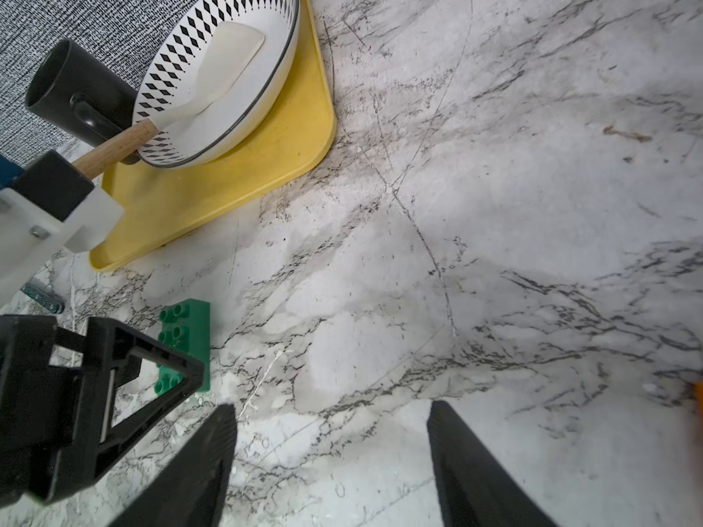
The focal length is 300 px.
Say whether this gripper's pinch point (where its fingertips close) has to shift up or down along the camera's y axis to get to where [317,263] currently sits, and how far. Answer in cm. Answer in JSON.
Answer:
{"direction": "up", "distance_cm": 4.9}

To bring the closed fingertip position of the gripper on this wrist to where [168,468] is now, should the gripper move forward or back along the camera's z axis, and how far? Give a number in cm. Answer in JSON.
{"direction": "back", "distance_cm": 3.0}

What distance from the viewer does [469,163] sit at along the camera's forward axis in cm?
18.5

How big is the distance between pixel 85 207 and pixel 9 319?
0.230 ft

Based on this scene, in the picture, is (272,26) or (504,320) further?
(272,26)

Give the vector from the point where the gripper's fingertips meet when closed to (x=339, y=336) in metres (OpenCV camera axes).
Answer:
(-0.001, -0.005, 0.091)

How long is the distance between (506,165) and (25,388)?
0.251m

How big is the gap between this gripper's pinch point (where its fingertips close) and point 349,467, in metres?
0.089

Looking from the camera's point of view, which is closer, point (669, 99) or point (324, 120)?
point (669, 99)

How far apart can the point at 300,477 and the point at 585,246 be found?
0.625 ft

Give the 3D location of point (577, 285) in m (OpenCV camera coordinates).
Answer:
(0.106, 0.010, 0.149)

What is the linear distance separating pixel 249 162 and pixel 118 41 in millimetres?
346

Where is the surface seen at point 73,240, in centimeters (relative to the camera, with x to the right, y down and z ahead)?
(-16.4, -1.3, 16.1)

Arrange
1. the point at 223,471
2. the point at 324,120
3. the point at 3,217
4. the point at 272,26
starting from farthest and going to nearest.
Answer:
the point at 272,26, the point at 324,120, the point at 3,217, the point at 223,471

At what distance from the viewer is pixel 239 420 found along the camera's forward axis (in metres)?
0.199

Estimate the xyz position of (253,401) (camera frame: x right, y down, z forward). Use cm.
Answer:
(-6.8, 8.7, 19.8)

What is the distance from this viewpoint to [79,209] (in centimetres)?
15.6

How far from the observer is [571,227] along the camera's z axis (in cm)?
15.6

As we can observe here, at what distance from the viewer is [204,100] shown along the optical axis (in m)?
0.295

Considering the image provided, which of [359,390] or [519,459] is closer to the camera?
[519,459]

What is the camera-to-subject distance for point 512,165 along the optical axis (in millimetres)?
175

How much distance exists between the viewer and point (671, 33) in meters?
0.162

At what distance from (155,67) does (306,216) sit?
0.272 meters

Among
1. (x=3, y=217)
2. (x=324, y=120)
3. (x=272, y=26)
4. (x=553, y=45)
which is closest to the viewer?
(x=3, y=217)

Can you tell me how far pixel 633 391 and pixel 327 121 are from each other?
0.757 feet

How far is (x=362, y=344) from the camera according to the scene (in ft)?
0.591

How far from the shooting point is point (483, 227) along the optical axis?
6.76 inches
